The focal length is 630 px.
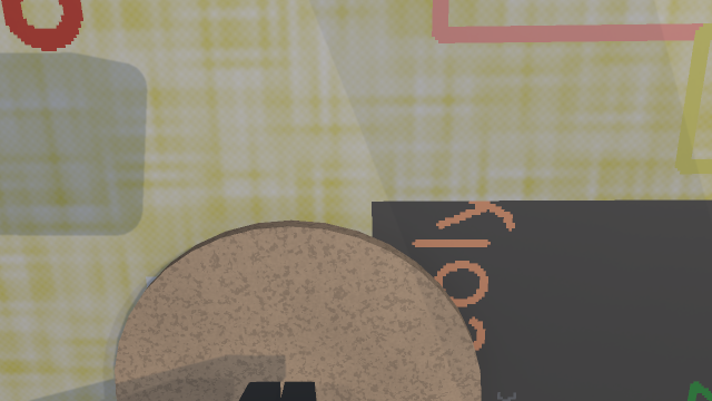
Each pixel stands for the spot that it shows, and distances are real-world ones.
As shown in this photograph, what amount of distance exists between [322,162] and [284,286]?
30mm

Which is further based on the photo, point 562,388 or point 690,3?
point 562,388

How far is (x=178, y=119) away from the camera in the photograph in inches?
5.32

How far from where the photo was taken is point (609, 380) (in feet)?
0.503

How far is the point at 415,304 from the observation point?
0.143 m

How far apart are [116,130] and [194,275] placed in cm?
3.6

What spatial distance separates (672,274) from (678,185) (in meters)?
0.021

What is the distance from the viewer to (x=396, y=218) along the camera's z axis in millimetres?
141

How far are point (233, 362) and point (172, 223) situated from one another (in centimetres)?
3.6

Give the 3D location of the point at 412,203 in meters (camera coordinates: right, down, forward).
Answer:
(0.013, 0.001, 0.140)

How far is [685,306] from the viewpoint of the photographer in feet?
0.480

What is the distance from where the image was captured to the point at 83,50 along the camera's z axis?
13.1cm

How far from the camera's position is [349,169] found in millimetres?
138

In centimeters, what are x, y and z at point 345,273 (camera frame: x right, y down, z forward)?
(-0.2, 1.6, 14.1)

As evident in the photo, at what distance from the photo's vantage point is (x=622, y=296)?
14.6cm

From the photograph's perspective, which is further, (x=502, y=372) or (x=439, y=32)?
(x=502, y=372)

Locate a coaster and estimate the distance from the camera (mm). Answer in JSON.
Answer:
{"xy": [296, 322], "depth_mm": 146}
